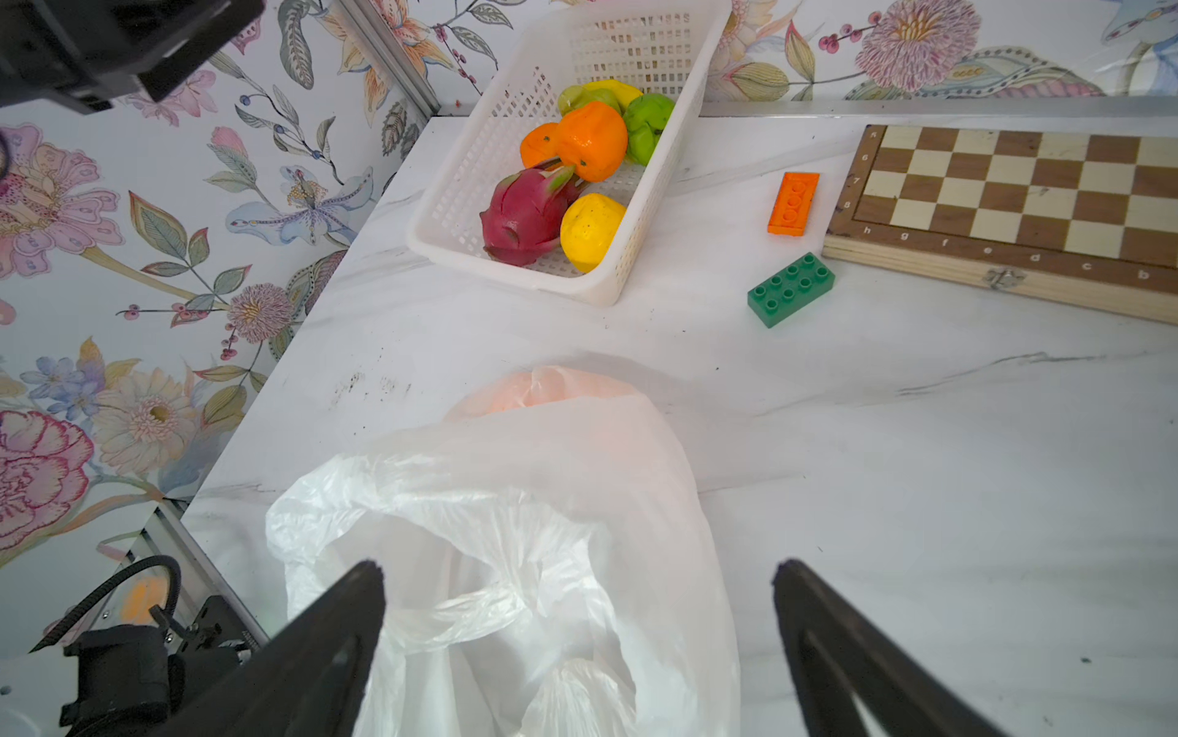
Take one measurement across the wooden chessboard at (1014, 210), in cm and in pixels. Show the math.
True span ≈ 12.7 cm
Edges: (1000, 288), (1029, 132)
Span in the image = √((1029 - 1000)² + (288 - 132)²) = 159 px
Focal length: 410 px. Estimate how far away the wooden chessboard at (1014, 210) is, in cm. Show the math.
Depth = focal length · true span / span in the image = 410 · 12.7 / 159 = 32.7 cm
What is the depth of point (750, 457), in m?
0.337
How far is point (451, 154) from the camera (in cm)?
48.0
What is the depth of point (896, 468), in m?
0.299
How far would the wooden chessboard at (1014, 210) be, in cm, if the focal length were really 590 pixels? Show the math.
Depth = focal length · true span / span in the image = 590 · 12.7 / 159 = 47.1 cm
